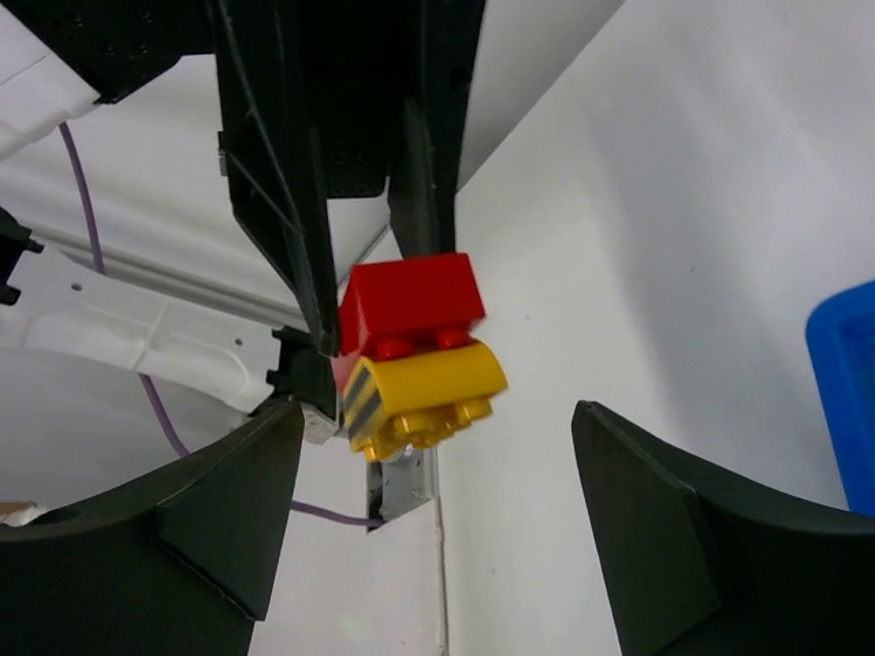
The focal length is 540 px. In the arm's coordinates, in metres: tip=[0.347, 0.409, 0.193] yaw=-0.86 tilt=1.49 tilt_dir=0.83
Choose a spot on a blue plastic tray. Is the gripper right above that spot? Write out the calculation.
Blue plastic tray: pixel (840, 334)
Where the gripper would land: (437, 412)
Offset right in the image: about 0.068 m
Offset up in the image: about 0.033 m
Image right, in the arm's axes = (cos(yaw), sin(yaw)) = (cos(-0.86), sin(-0.86)) = (0.652, -0.758)
Image up, in the arm's axes = (-sin(yaw), cos(yaw)) = (0.758, 0.652)
Move = offset right * image right + offset up * image up = 0.068 * (0.652, -0.758) + 0.033 * (0.758, 0.652) = (0.069, -0.030) m
Goal = tip + move = (0.347, 0.409) + (0.069, -0.030) = (0.416, 0.379) m
Length of the move = sqrt(0.069^2 + (-0.030)^2) = 0.075 m
Lined up (within 0.02 m)? 0.075 >= 0.02, so no
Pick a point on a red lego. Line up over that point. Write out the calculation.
Red lego: pixel (412, 306)
Where the gripper would land: (437, 412)
Offset right in the image: about 0.018 m, after correcting for the viewing angle (in raw pixels, the point is left of the landing spot)
Offset up in the image: about 0.016 m
Image right, in the arm's axes = (cos(yaw), sin(yaw)) = (cos(-0.86), sin(-0.86)) = (0.652, -0.758)
Image up, in the arm's axes = (-sin(yaw), cos(yaw)) = (0.758, 0.652)
Move = offset right * image right + offset up * image up = 0.018 * (0.652, -0.758) + 0.016 * (0.758, 0.652) = (0.024, -0.003) m
Goal = tip + move = (0.347, 0.409) + (0.024, -0.003) = (0.371, 0.406) m
Length of the move = sqrt(0.024^2 + (-0.003)^2) = 0.024 m
Lined up before moving (within 0.02 m)? 0.024 >= 0.02, so no
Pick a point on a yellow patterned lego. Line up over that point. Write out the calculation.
Yellow patterned lego: pixel (417, 399)
Where the gripper would land: (437, 412)
Offset right in the image: about 0.013 m, after correcting for the viewing angle (in raw pixels, the point is left of the landing spot)
Offset up in the image: about -0.006 m, after correcting for the viewing angle (in raw pixels, the point is above the landing spot)
Image right, in the arm's axes = (cos(yaw), sin(yaw)) = (cos(-0.86), sin(-0.86)) = (0.652, -0.758)
Image up, in the arm's axes = (-sin(yaw), cos(yaw)) = (0.758, 0.652)
Move = offset right * image right + offset up * image up = 0.013 * (0.652, -0.758) + (-0.006) * (0.758, 0.652) = (0.004, -0.014) m
Goal = tip + move = (0.347, 0.409) + (0.004, -0.014) = (0.351, 0.395) m
Length of the move = sqrt(0.004^2 + (-0.014)^2) = 0.015 m
Lined up before moving (within 0.02 m)? 0.015 < 0.02, so yes
